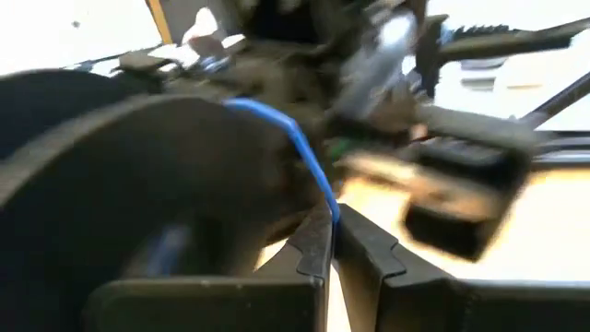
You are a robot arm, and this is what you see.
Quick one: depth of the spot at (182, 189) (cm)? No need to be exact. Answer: 8 cm
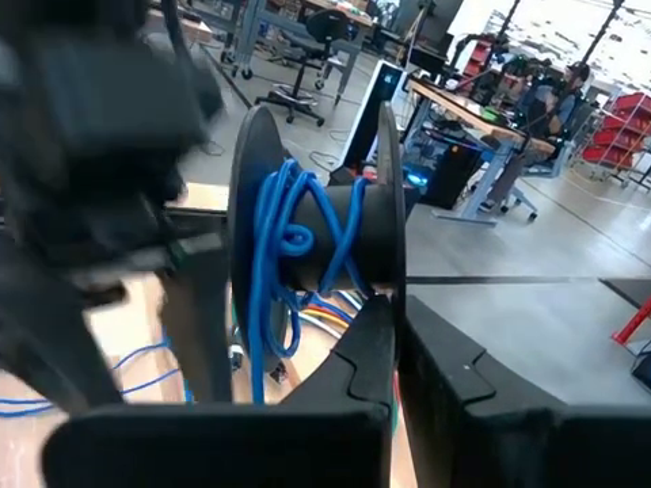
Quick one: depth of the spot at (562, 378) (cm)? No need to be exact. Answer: 196 cm
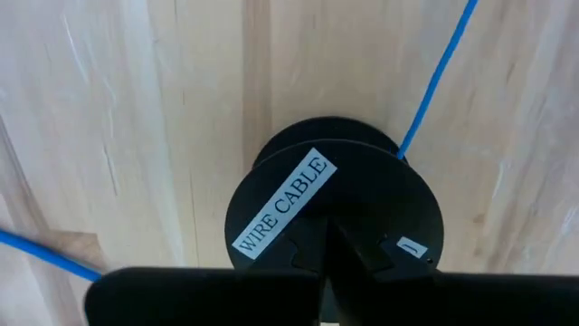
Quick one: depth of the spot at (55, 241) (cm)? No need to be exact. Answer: 14 cm
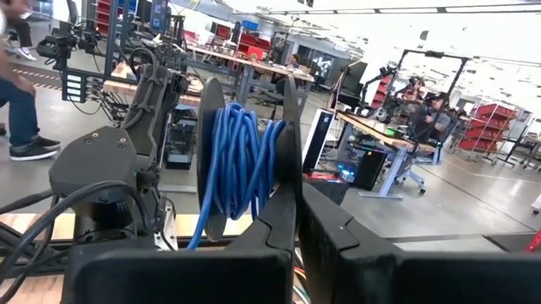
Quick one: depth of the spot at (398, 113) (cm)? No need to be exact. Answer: 340 cm
